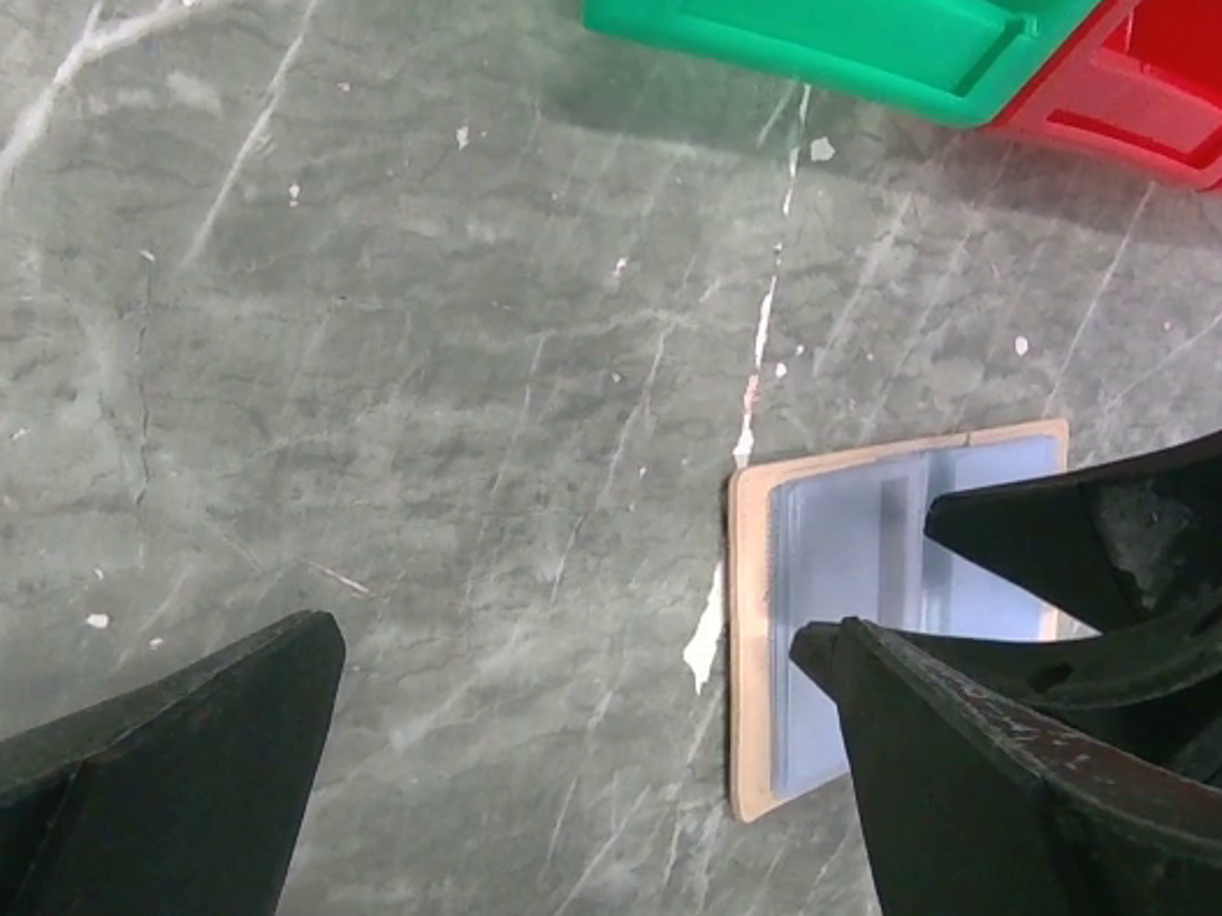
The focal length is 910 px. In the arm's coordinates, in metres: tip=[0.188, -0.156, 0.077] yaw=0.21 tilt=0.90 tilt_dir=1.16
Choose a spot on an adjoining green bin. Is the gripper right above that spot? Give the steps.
Adjoining green bin: pixel (933, 40)
Spot straight below the gripper: (447, 565)
Gap right in the picture ~ 0.104 m
Gap up in the picture ~ 0.117 m
Picture right, in the arm's axes = (cos(yaw), sin(yaw)) = (cos(0.21), sin(0.21)) = (0.978, 0.208)
Picture up, in the arm's axes = (-sin(yaw), cos(yaw)) = (-0.208, 0.978)
Move = gap right * picture right + gap up * picture up = 0.104 * (0.978, 0.208) + 0.117 * (-0.208, 0.978) = (0.077, 0.136) m
Goal = tip + move = (0.188, -0.156) + (0.077, 0.136) = (0.265, -0.020) m
Length of the move = sqrt(0.077**2 + 0.136**2) = 0.156 m
Lined up (within 0.02 m)? 0.156 >= 0.02, so no
